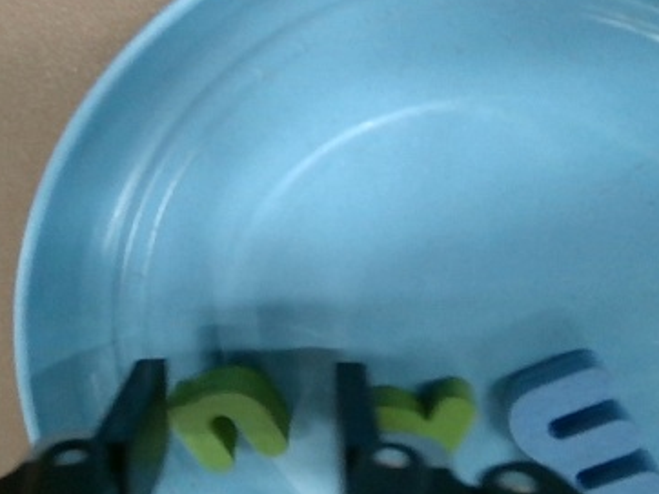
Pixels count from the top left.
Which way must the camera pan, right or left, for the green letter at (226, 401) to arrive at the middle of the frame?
left
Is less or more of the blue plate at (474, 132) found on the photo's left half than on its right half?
less
